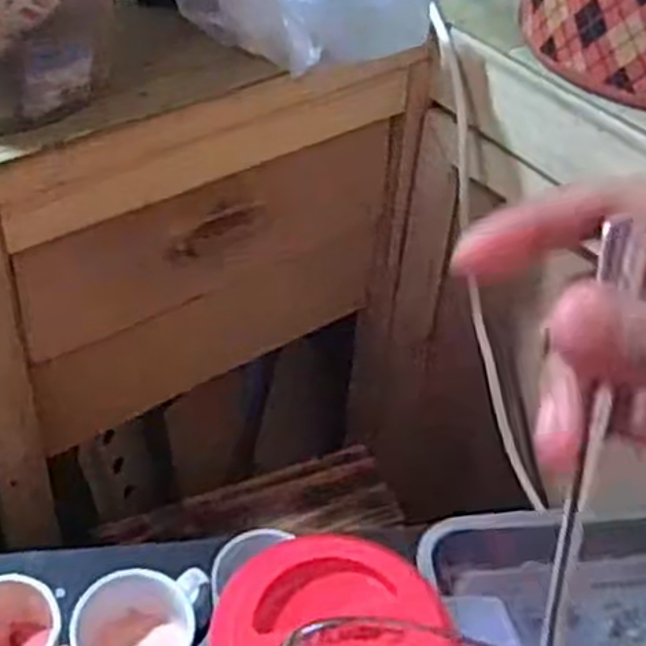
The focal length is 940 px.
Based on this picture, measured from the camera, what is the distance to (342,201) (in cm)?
102.1

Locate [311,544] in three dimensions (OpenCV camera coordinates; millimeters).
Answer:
(-7, 122, 543)

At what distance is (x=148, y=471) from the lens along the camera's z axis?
1.141 meters

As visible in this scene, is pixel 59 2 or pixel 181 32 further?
pixel 181 32

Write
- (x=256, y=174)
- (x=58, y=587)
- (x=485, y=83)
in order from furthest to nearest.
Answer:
(x=256, y=174), (x=485, y=83), (x=58, y=587)

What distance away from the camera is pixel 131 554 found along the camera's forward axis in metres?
0.784

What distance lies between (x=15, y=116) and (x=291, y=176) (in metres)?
0.357

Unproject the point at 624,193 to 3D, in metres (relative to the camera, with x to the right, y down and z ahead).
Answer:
(0.071, -0.031, 0.227)

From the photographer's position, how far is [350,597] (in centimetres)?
52.9

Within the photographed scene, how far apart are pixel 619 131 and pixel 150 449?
2.137 feet

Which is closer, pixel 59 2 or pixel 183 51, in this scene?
pixel 59 2

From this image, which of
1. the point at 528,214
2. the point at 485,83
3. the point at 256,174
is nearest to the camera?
the point at 528,214

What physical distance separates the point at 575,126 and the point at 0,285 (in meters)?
0.505

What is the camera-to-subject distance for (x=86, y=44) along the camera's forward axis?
2.338 ft

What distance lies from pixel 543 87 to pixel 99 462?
61.8 cm

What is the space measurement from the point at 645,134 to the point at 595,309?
603mm

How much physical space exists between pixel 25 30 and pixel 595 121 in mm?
469

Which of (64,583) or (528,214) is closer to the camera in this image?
(528,214)

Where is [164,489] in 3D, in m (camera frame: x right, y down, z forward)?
(-0.192, 0.199, 1.152)

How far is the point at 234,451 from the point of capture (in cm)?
118.9

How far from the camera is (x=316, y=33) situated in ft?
2.440

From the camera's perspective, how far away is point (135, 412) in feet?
3.456

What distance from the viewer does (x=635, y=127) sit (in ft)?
2.491
